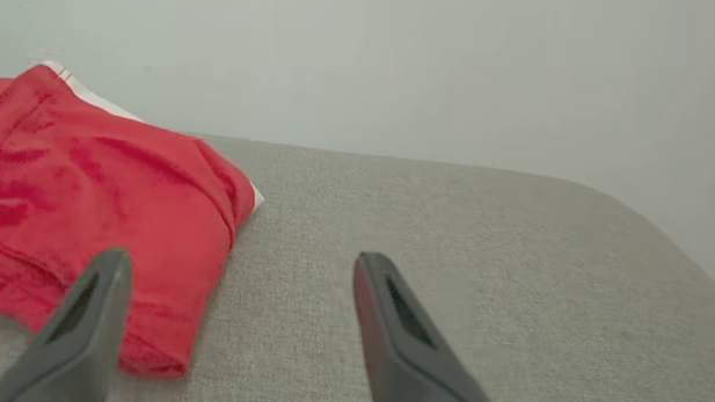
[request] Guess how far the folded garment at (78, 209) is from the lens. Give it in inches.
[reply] It's 8.8 in away.
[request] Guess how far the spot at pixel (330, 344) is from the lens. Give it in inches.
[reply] It's 10.3 in away.
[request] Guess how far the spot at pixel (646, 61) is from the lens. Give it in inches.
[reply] It's 27.1 in away.
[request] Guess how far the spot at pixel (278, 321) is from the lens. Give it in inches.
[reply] It's 10.4 in away.
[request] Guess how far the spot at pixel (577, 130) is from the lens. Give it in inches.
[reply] It's 28.3 in away.
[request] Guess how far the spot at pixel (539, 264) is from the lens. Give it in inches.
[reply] It's 14.5 in away.
